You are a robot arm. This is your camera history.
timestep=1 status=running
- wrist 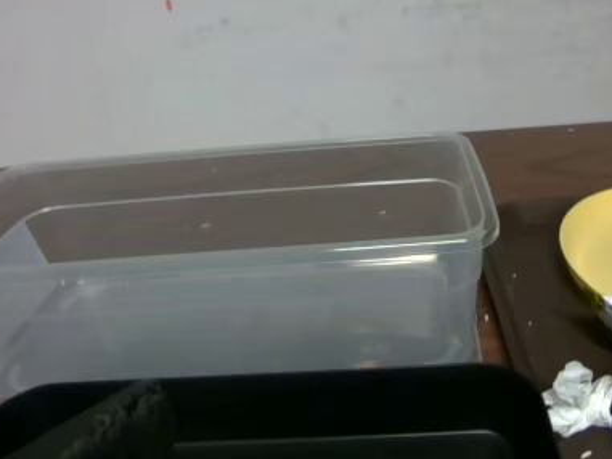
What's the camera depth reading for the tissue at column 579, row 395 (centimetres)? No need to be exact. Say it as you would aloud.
Twenty-four centimetres.
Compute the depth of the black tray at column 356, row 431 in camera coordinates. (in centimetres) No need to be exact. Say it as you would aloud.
Twenty-seven centimetres.
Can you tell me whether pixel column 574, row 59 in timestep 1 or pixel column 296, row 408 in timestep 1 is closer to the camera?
Pixel column 296, row 408 in timestep 1.
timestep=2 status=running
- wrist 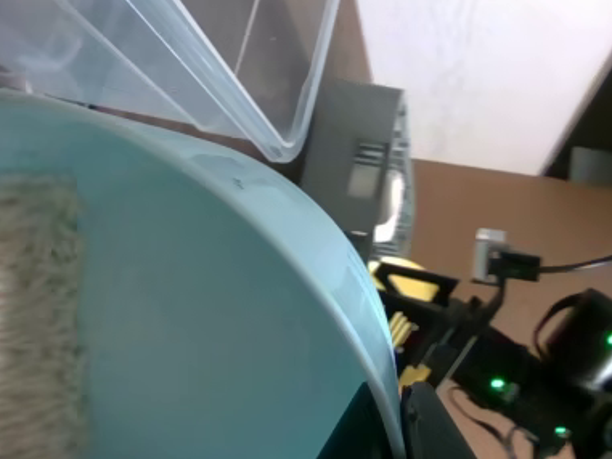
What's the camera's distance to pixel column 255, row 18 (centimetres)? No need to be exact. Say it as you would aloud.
Twenty-three centimetres.
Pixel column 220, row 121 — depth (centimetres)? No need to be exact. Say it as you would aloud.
Eighteen centimetres.
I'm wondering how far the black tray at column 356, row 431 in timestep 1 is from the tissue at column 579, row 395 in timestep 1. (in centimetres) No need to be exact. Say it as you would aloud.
Twelve centimetres.
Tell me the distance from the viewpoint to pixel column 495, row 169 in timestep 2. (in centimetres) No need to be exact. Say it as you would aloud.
One hundred sixteen centimetres.
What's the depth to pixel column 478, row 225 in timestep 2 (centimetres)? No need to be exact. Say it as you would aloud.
One hundred fourteen centimetres.
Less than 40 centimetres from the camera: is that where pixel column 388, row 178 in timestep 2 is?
No.
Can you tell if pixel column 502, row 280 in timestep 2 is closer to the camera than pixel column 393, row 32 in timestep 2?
Yes.
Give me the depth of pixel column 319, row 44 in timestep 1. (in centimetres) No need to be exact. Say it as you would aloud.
Fifty-five centimetres.
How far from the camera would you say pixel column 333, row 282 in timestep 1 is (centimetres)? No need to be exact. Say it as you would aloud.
Twenty-six centimetres.
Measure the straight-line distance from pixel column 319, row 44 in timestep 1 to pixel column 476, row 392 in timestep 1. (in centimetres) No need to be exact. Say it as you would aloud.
Forty-one centimetres.
